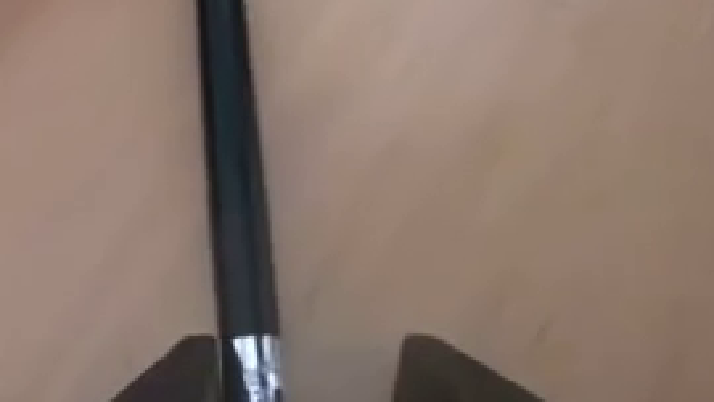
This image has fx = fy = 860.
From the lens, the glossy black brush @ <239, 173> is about 4.6 inches away.
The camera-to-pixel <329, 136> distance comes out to 5.0 inches.
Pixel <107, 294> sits 4.4 inches from the camera.
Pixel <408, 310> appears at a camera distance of 4.6 inches.
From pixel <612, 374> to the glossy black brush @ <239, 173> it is 2.2 inches.
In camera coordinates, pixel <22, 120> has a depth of 4.7 inches.
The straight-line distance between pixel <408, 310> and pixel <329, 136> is 1.1 inches.
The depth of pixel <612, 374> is 4.6 inches.
